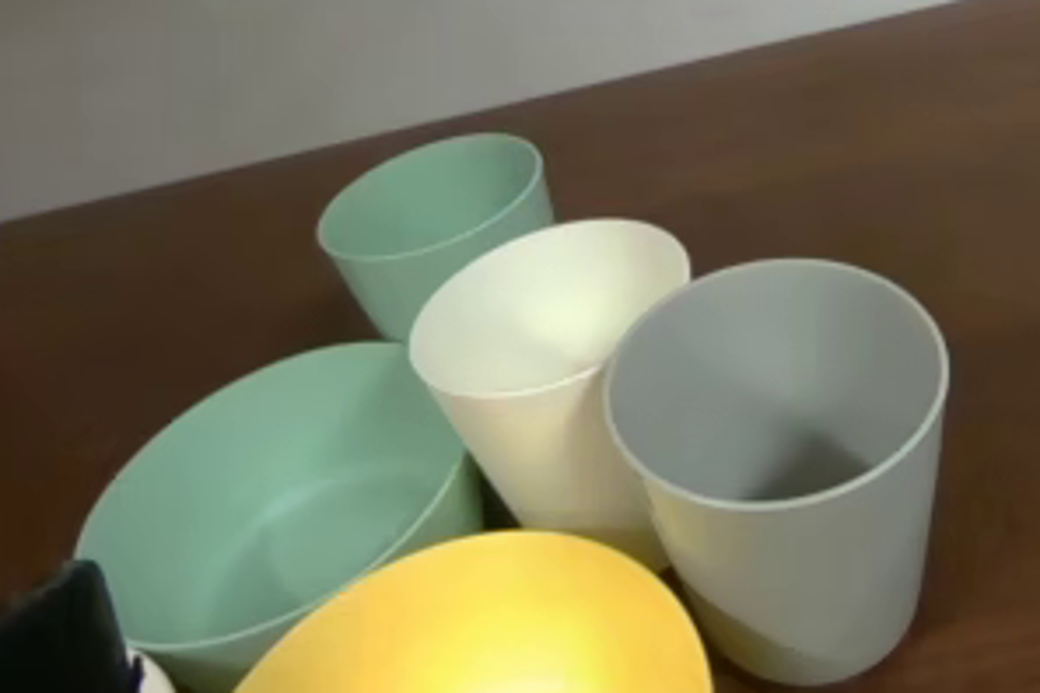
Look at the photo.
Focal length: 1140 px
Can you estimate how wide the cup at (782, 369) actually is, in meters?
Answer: 0.068
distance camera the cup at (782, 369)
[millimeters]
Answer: 289
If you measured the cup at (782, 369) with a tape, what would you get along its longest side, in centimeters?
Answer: 9.7
